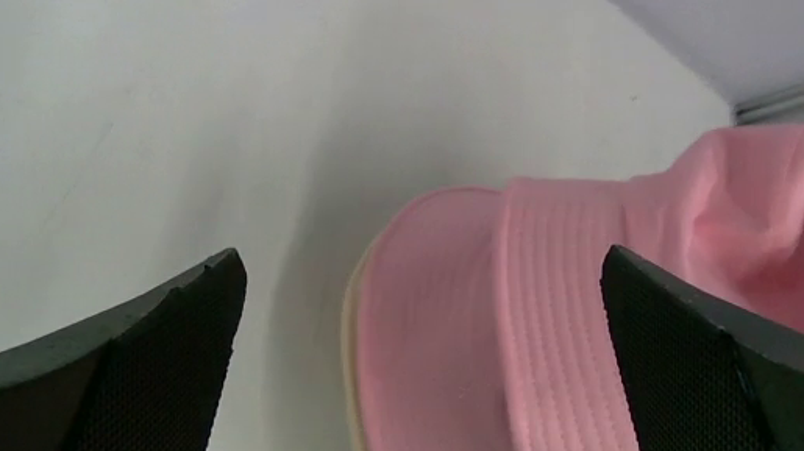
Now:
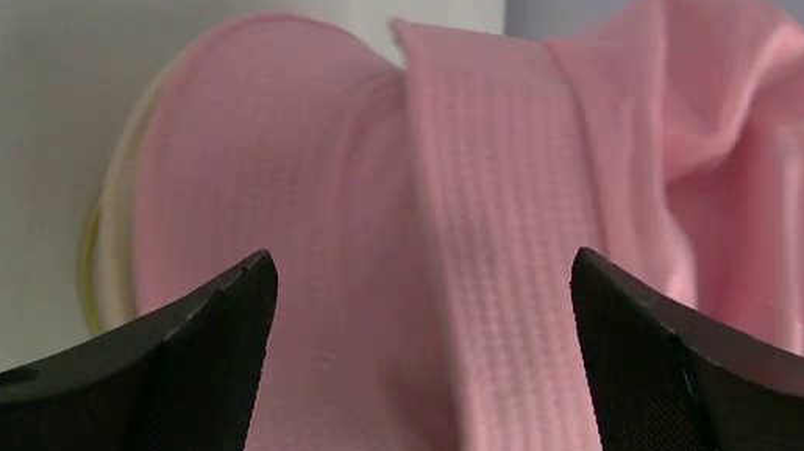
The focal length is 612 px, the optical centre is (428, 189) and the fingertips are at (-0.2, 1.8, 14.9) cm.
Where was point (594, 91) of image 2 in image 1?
[636, 202]
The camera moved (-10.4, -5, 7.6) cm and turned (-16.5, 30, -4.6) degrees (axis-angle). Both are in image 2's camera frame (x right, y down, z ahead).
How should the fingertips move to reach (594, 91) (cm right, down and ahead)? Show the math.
Match in image 1: (636, 202)
Lens distortion: small
Corrected for the turn = (636, 202) rotated by (16.5, -30, 4.6) degrees = (312, 24)
Disparity in x = 312 - 594 = -282 px
Pixels from centre = 312 - 428 = -116 px
Depth = (focal length · move right - pixels from centre · move ahead) / disparity = (612 · (-10.4) - (-116) · 7.6) / (-282) = (-6364.8 - (-881.6)) / (-282) = -5483.2 / (-282) = 19.4 cm
Right of the camera = (x - centre x) · depth / focal length = (594 - 428) · 19.4 / 612 = 5.3 cm
Down from the camera = (y - centre y) · depth / focal length = (91 - 189) · 19.4 / 612 = -3.1 cm
From the fingertips = (right, down, depth) - fingertips = (5.3, -3.1, 19.4) - (-0.2, 1.8, 14.9) = (5.5, -4.9, 4.5) cm
Between the fingers? no
